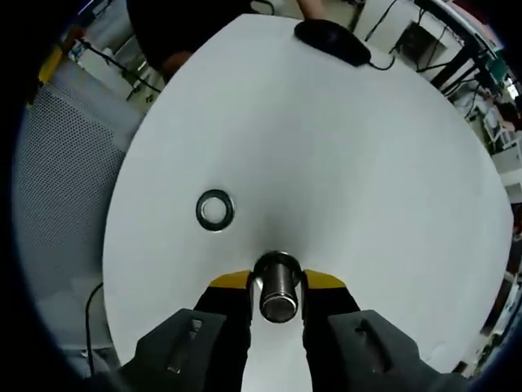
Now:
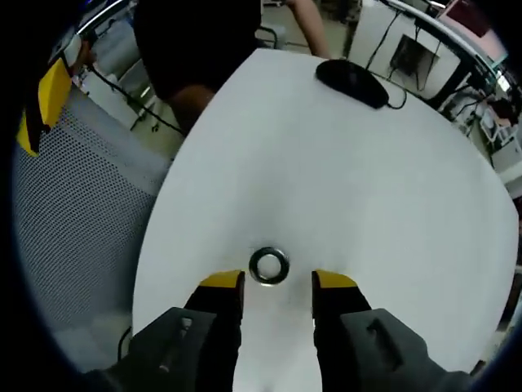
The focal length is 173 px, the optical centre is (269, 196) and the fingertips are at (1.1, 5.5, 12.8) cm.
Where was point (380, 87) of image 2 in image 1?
[362, 46]
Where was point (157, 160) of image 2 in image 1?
[132, 116]
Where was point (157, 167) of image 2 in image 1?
[130, 123]
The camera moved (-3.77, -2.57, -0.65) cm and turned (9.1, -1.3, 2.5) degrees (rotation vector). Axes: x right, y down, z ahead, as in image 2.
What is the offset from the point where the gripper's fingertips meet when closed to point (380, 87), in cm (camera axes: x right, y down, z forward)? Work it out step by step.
In image 1: (362, 46)
Lens distortion: too large to triangulate
Depth ≈ 17.6 cm
Right of the camera ≈ 16.3 cm
Down from the camera ≈ -16.0 cm
Offset = (right, down, depth) - fingertips = (16.3, -16.0, 17.6) - (1.1, 5.5, 12.8) = (15.2, -21.5, 4.8) cm
Between the fingers? no
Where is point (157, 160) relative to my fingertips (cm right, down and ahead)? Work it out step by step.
In image 1: (132, 116)
Lens distortion: too large to triangulate
Depth ≈ 17.0 cm
Right of the camera ≈ -13.3 cm
Down from the camera ≈ -4.3 cm
Offset = (right, down, depth) - fingertips = (-13.3, -4.3, 17.0) - (1.1, 5.5, 12.8) = (-14.4, -9.8, 4.2) cm
Between the fingers? no
